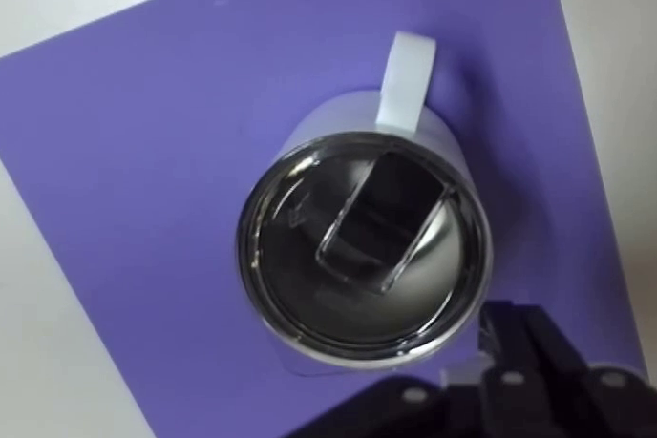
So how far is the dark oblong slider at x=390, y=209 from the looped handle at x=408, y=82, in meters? Approx. 0.04 meters
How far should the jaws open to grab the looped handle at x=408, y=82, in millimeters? Approx. 15 millimeters
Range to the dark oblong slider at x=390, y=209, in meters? Approx. 0.24 meters
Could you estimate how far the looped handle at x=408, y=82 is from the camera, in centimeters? Approx. 23 centimeters
